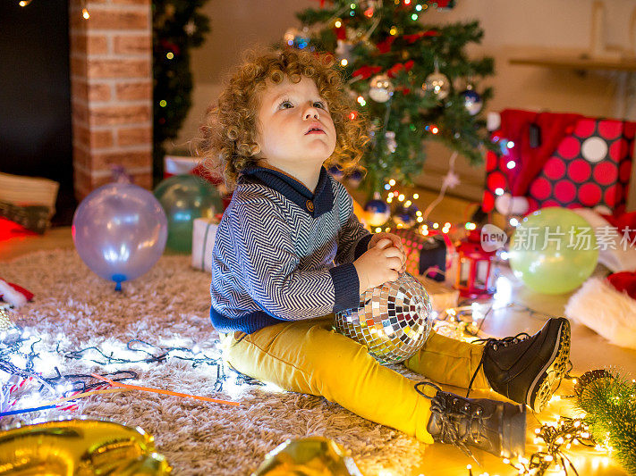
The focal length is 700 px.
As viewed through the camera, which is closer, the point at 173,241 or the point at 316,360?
the point at 316,360

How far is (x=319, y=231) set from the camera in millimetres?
1493

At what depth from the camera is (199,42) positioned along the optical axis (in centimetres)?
320

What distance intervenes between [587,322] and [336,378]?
0.86 meters

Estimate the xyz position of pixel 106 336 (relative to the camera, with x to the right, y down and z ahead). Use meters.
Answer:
(-0.51, 0.24, 1.68)

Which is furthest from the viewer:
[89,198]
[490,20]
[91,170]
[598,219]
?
[490,20]

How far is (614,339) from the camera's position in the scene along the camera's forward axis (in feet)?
5.78

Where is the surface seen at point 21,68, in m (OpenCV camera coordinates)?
(-1.24, -0.71, 2.93)

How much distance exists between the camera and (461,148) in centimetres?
251

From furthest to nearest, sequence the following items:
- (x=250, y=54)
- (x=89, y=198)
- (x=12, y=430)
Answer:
(x=89, y=198)
(x=250, y=54)
(x=12, y=430)

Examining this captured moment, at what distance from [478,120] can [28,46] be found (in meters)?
1.87

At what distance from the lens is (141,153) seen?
293cm

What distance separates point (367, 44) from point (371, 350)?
137 centimetres

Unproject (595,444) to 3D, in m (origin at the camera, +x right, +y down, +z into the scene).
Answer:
(0.50, 0.37, 1.27)

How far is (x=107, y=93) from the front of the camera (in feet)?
9.20

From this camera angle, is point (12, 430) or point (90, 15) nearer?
point (12, 430)

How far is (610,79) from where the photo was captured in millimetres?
3209

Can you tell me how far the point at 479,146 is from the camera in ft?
8.32

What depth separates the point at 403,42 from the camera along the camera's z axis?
247 cm

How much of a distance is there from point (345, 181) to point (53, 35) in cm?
140

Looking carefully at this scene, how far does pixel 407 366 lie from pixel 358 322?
0.23 m

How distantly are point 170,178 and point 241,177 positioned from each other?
3.33 feet

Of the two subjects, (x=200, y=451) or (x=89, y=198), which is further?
(x=89, y=198)
